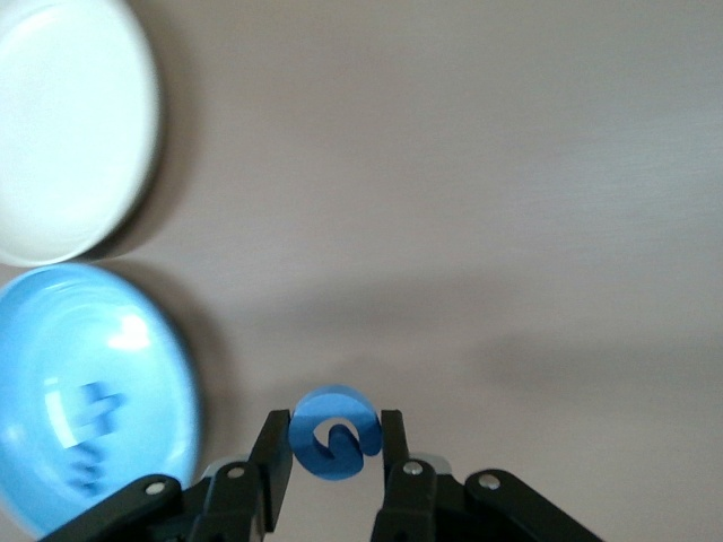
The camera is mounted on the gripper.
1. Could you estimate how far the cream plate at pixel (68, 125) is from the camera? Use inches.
12.0 in
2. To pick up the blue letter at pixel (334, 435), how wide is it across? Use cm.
3.0 cm
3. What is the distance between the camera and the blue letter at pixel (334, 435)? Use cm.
14.5 cm
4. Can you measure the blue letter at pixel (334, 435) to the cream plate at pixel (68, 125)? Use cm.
30.0 cm
